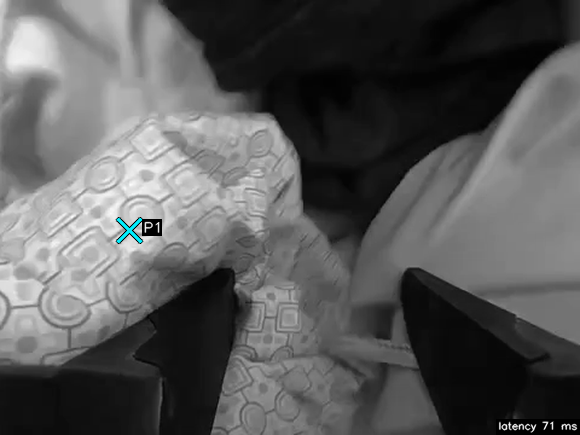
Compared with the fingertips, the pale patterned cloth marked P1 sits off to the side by 4.2 cm to the left.
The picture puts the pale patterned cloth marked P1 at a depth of 8.2 cm.
